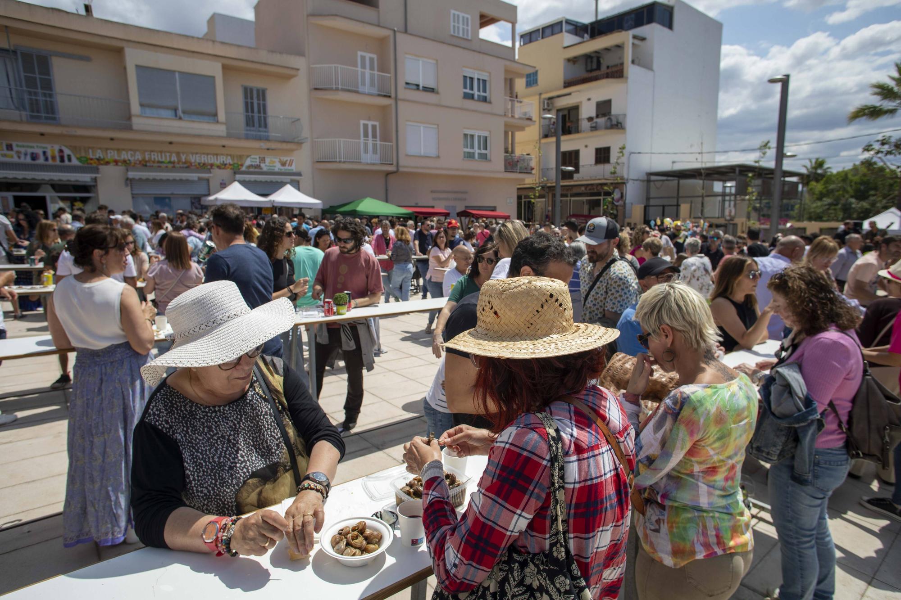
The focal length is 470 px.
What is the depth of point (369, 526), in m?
1.60
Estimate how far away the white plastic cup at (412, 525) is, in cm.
165.7
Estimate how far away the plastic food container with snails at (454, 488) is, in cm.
182.5
